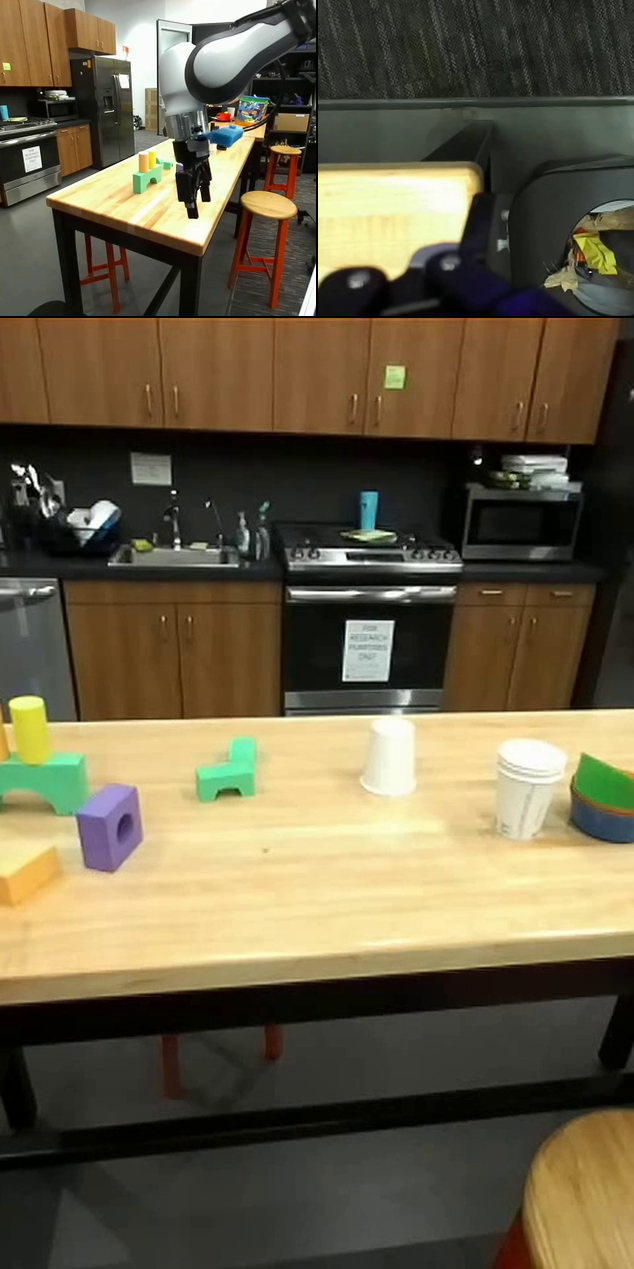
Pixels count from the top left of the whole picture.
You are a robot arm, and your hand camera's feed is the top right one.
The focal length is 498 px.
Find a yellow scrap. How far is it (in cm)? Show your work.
Position in the image: (596, 254)
Endpoints: (587, 233), (608, 275)
Size in the image = √((608 − 587)² + (275 − 233)²) = 47 px
Physical size ≈ 8.3 cm
Depth = focal length × physical size / size in the image = 498 × 8.3 / 47 = 87.9 cm
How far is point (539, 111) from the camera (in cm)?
127.2
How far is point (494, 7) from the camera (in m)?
1.234
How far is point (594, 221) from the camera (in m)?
0.926
